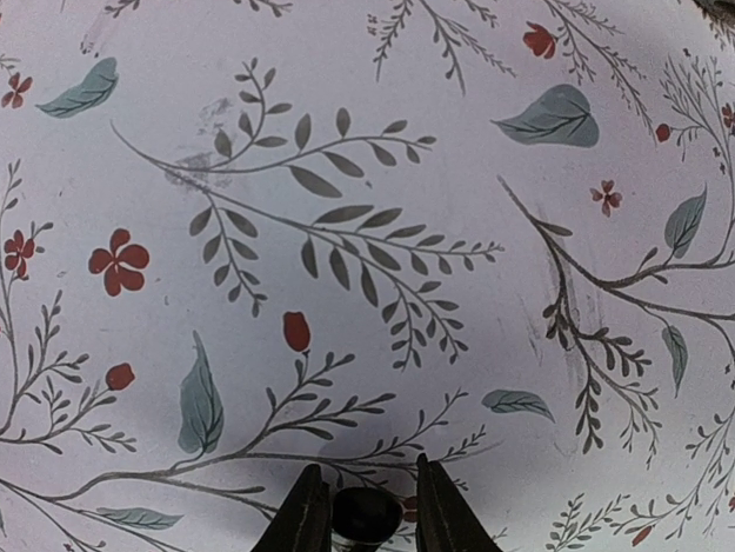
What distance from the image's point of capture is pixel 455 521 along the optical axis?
6.6cm

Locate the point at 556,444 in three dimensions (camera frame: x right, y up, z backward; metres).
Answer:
(0.056, -0.050, -0.102)

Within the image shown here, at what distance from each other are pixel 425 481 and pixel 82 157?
117mm

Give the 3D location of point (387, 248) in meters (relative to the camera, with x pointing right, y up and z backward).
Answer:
(0.005, 0.006, -0.094)

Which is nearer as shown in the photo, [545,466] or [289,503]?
[289,503]

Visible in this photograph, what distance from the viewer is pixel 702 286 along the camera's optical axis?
107mm

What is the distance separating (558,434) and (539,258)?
5.2cm

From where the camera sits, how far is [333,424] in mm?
94

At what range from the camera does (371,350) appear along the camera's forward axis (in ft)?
0.310

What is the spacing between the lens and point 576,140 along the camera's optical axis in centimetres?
9.8

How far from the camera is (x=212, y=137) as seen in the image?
8.7 cm

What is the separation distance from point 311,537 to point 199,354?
0.162 ft

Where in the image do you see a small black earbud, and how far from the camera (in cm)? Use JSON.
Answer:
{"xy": [366, 514], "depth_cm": 8.5}

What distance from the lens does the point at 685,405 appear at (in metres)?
0.109

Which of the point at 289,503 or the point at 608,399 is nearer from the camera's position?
the point at 289,503

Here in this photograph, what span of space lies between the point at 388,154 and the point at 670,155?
0.097 meters

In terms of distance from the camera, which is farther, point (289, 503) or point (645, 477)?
point (645, 477)

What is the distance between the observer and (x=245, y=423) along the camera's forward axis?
92mm
